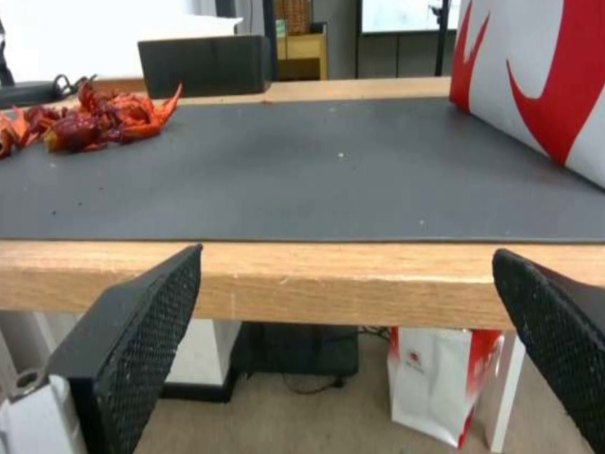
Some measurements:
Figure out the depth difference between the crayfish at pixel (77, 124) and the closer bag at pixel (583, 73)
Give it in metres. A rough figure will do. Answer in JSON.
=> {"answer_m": 0.14}
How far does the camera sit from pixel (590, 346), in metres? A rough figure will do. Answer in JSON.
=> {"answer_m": 0.07}
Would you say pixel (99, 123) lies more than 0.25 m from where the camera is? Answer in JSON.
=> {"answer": true}
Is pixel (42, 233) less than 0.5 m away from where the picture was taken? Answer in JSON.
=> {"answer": true}
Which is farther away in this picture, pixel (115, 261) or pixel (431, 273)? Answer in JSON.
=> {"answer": "pixel (115, 261)"}
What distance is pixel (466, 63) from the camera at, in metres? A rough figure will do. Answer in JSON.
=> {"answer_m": 0.41}
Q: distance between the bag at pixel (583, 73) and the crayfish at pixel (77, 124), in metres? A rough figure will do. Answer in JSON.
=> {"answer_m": 0.45}
